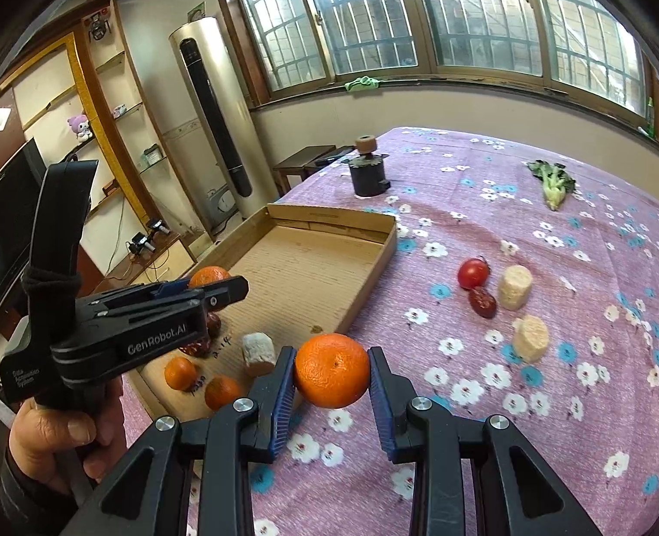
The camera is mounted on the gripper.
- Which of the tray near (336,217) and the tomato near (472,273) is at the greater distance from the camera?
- the tray
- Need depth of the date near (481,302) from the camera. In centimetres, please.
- 20.6 centimeters
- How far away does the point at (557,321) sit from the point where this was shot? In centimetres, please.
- 17.7 centimeters
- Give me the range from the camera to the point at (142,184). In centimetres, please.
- 150.5 centimeters
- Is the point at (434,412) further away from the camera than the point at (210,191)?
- nope
